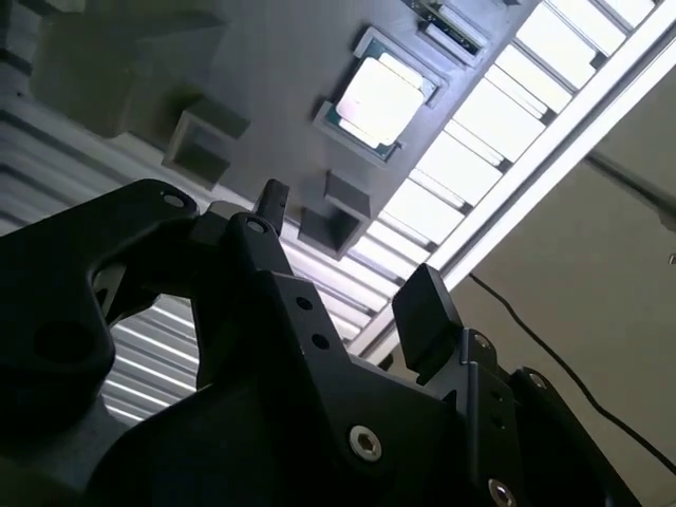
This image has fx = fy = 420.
Q: Could you estimate how much farther the surface at <582, 359> is from the camera than the surface at <153, 374>?
A: Approximately 479 mm
Q: distance from camera to the surface at <286, 331>?
A: Approximately 76 mm
Q: Camera distance of the surface at <530, 88>?
A: Approximately 262 mm
Q: What's the camera depth reading for the surface at <295, 262>?
A: Approximately 335 mm
Q: camera to the surface at <79, 316> distance pls
A: Approximately 62 mm
Q: Give the 3D distance separating the surface at <286, 331> and the surface at <79, 316>.
A: Approximately 33 mm
Q: i need the depth for the surface at <285, 281>
A: Approximately 89 mm
Q: Based on this photo, what's the distance between the surface at <582, 359> and the surface at <285, 281>?
A: Approximately 990 mm
